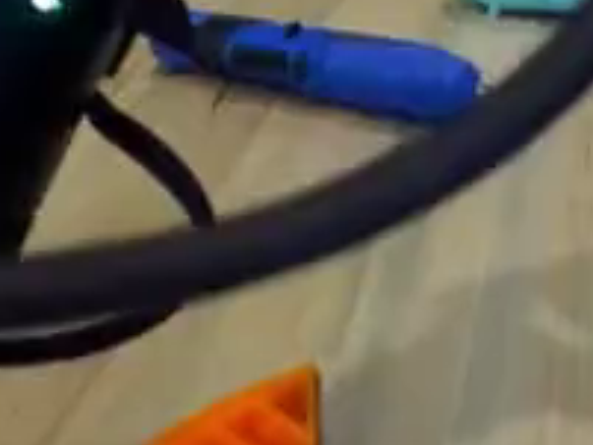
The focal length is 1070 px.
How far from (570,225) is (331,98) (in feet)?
0.572

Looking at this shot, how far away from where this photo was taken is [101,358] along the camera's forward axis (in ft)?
1.460

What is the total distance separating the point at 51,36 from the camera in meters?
0.201

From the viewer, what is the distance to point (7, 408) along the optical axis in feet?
1.356

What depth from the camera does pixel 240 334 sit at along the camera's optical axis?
0.468 meters

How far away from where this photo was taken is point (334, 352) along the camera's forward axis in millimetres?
463

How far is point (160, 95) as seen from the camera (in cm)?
67.1

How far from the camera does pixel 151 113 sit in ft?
2.130

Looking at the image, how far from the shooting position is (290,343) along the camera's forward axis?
46.4 centimetres

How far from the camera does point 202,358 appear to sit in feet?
1.479

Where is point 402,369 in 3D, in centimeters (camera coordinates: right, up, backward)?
(4.6, -6.3, -45.5)

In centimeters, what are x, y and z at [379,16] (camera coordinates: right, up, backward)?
(6.2, 15.2, -82.4)

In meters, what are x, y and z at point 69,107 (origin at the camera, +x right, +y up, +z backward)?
(-0.044, 0.022, -0.212)

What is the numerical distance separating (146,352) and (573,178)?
295 mm

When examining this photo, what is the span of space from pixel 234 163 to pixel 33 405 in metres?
0.225
